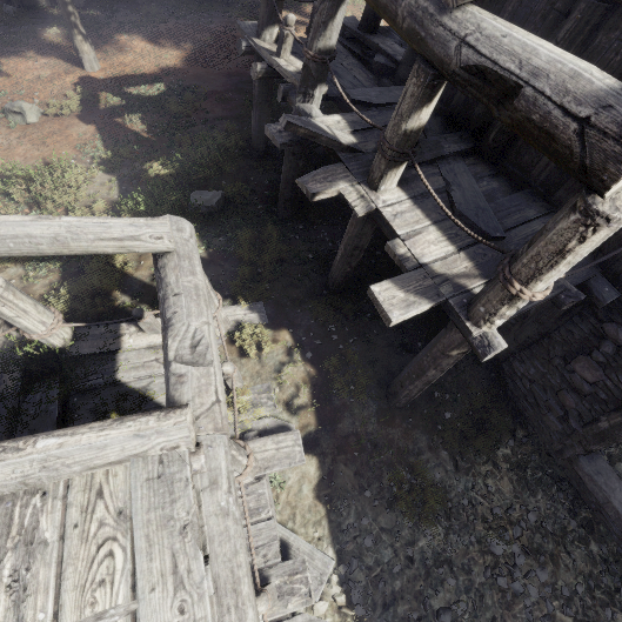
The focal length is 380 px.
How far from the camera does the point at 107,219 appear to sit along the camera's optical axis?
13.5 ft

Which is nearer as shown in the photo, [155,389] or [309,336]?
[155,389]

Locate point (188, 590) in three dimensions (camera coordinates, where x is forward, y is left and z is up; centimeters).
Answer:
(256, 79, -181)

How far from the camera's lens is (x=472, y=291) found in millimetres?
4405

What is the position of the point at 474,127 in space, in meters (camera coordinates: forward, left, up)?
(5.94, -2.67, 3.00)

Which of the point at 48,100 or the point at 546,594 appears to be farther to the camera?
the point at 48,100

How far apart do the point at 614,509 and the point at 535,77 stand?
6.34m

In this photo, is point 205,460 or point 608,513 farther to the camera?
point 608,513

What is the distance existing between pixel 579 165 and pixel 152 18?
56.9ft

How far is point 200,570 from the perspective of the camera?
264cm

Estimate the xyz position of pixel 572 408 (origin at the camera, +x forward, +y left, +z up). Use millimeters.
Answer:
(5842, -4068, -1505)

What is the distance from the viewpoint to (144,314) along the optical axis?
584cm

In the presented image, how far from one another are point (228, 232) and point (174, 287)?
13.4 ft

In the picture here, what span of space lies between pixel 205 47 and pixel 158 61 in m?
1.86

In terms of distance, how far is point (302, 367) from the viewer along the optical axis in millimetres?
6480

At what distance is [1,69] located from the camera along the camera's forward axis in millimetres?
11505

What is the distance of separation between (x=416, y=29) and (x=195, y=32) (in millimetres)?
14006

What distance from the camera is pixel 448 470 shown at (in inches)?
261

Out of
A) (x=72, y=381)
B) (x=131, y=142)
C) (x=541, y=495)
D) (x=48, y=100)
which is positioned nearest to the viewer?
(x=72, y=381)

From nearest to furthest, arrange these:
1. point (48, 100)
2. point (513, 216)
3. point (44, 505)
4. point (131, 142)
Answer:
point (44, 505) < point (513, 216) < point (131, 142) < point (48, 100)

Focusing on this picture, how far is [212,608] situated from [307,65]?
657cm

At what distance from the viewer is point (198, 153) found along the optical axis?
29.5 ft

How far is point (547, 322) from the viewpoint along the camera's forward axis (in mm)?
5745
